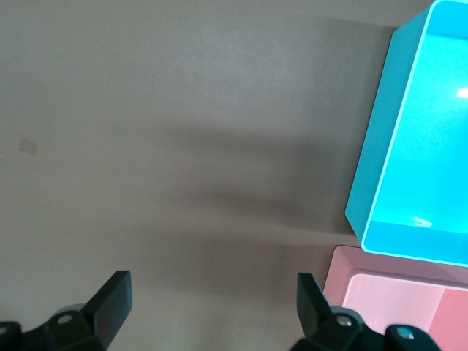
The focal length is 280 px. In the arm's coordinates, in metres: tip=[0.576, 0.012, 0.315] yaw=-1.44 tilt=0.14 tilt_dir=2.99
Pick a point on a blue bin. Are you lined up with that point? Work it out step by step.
Blue bin: at (406, 208)
Spot straight below the gripper: (234, 166)
Error right in the picture ≈ 0.293 m
Error up in the picture ≈ -0.077 m
Picture right, in the arm's axes = (cos(yaw), sin(yaw)) = (cos(-1.44), sin(-1.44)) = (0.130, -0.991)
Picture up, in the arm's axes = (-sin(yaw), cos(yaw)) = (0.991, 0.130)
Move = error right × picture right + error up × picture up = 0.293 × (0.130, -0.991) + (-0.077) × (0.991, 0.130) = (-0.038, -0.300) m
Target = tip + move = (0.576, 0.012) + (-0.038, -0.300) = (0.538, -0.288) m
Length of the move = √((-0.038)² + (-0.300)²) = 0.302 m
Lined up (within 0.02 m)? 0.302 ≥ 0.02, so no
